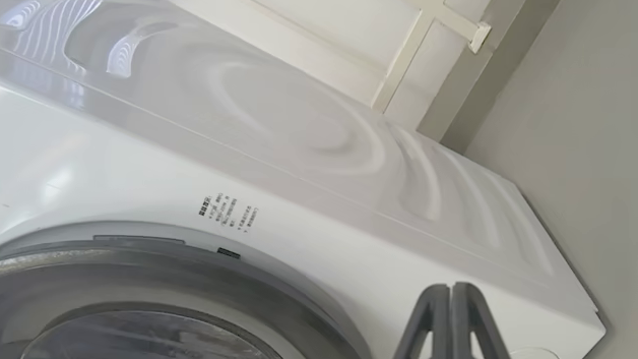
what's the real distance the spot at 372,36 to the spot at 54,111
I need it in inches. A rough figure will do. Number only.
37
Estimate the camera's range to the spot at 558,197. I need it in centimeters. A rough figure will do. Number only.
79
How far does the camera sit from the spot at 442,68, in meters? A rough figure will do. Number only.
1.32
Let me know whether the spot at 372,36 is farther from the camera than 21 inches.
Yes
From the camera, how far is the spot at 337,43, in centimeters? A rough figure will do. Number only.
128
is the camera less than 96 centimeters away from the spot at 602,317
Yes
